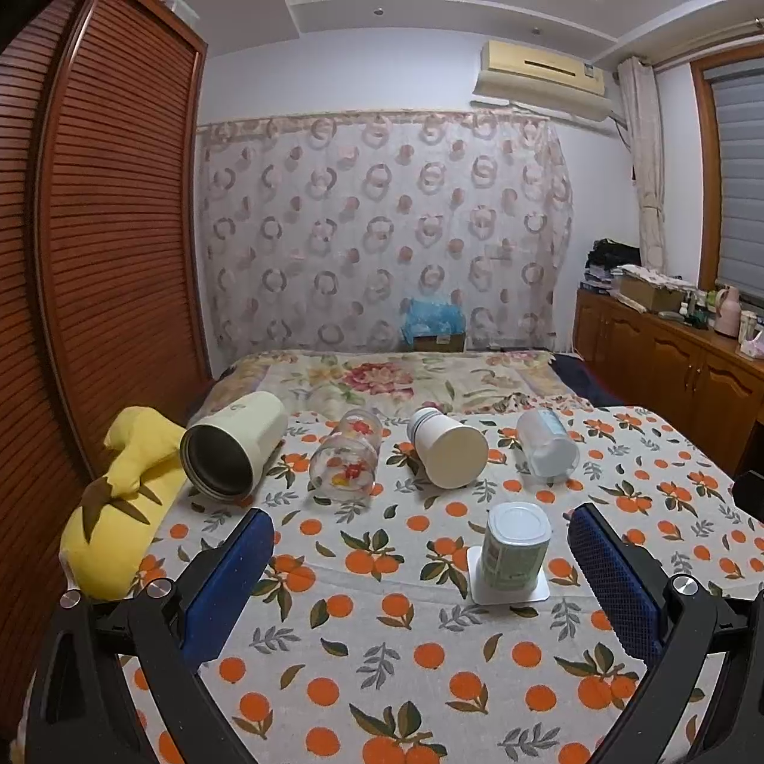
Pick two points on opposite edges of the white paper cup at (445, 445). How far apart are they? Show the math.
Physical span ≈ 6.5 cm
Endpoints: (428, 480), (458, 422)
Apparent span = √((458 − 428)² + (480 − 422)²) = 65 px
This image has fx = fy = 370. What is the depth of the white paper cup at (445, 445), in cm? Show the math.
Distance from the camera = focal length × physical span ÷ apparent span = 370 × 6.5 ÷ 65 = 37.0 cm
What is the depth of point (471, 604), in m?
0.248
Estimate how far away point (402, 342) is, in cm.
226.8
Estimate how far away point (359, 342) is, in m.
2.249
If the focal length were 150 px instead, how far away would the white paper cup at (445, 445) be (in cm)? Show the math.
Distance from the camera = focal length × physical span ÷ apparent span = 150 × 6.5 ÷ 65 = 15.0 cm
